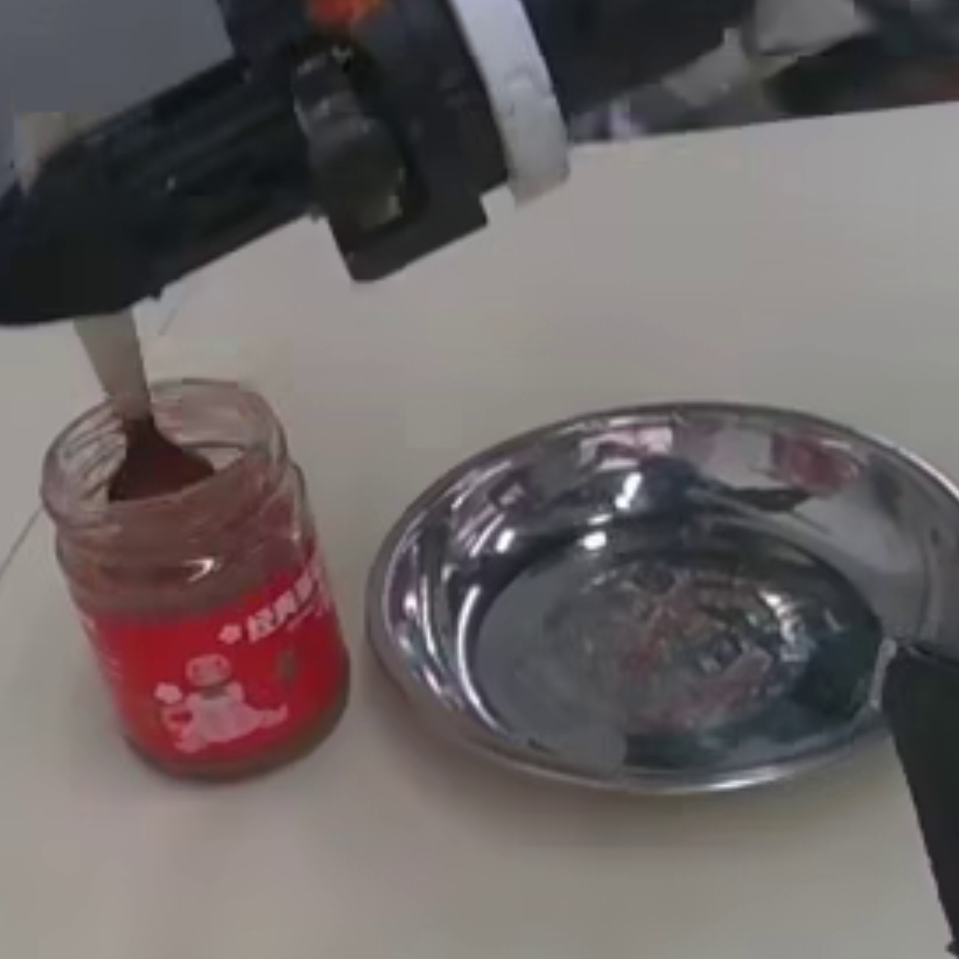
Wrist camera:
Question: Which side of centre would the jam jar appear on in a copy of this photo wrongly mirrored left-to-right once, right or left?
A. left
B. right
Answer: B

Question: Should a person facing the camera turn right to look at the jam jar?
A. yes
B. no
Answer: A

